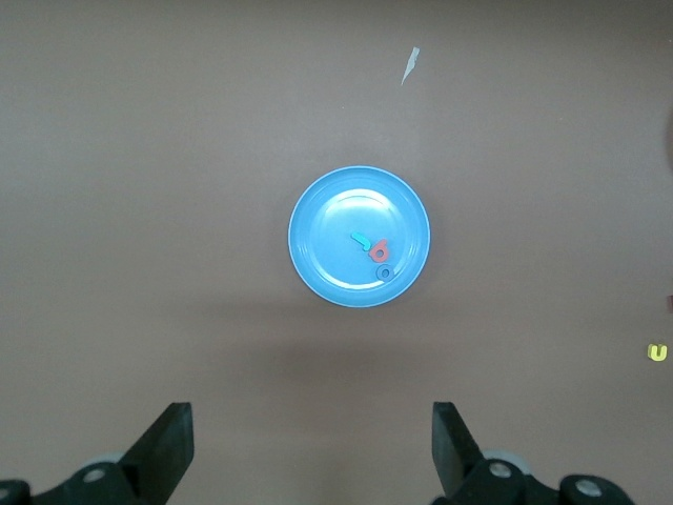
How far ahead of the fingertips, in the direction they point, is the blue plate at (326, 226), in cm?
Around 42.6 cm.
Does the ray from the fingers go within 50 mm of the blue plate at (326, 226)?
No.
